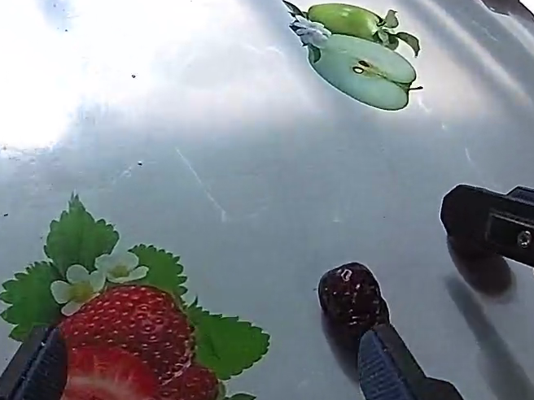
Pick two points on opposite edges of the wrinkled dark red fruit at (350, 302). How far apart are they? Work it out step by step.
True size ~ 1.8 cm
Endpoints: (325, 316), (379, 287)
Size in pixels = sqrt((379 - 325)**2 + (316 - 287)**2) = 61 px
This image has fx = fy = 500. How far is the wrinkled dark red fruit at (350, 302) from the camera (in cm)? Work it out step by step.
Depth = focal length * true size / size in pixels = 500 * 1.8 / 61 = 14.8 cm
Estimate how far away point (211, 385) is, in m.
0.135
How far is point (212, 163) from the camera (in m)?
0.183
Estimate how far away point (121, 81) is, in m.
0.204
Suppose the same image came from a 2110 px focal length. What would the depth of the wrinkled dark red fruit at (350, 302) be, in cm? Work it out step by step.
Depth = focal length * true size / size in pixels = 2110 * 1.8 / 61 = 62.3 cm
